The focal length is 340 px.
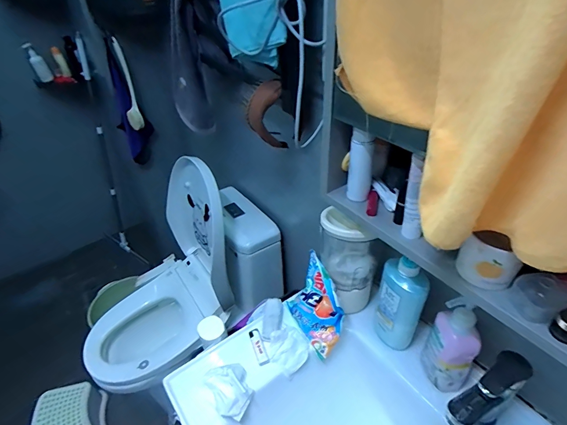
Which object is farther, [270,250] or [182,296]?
[182,296]

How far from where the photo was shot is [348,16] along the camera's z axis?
0.399m

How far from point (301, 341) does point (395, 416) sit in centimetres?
24.4

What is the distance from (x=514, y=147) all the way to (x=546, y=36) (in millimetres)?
84

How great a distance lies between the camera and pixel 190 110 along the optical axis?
1.034 m

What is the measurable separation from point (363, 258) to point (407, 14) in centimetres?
47.3

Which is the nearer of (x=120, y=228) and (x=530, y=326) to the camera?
(x=530, y=326)

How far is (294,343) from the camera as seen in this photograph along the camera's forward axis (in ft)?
2.298

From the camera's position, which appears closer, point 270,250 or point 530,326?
point 530,326

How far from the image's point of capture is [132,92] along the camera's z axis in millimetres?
1404

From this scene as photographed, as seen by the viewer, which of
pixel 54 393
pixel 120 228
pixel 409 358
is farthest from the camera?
pixel 120 228

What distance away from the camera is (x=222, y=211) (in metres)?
1.032

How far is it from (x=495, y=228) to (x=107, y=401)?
62.19 inches

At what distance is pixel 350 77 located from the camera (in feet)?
1.400

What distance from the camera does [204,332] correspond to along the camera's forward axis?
0.767 m

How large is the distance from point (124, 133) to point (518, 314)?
1584 millimetres

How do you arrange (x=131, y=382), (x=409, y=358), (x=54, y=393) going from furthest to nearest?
(x=54, y=393)
(x=131, y=382)
(x=409, y=358)

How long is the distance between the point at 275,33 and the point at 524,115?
45.4cm

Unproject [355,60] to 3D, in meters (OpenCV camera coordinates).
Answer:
(0.088, -0.184, 0.415)

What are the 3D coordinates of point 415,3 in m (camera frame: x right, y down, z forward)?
(0.131, -0.207, 0.338)

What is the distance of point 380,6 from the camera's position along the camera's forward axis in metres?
0.367

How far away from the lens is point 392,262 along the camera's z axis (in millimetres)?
624

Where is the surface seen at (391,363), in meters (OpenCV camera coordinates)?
(0.229, 0.320, 0.722)
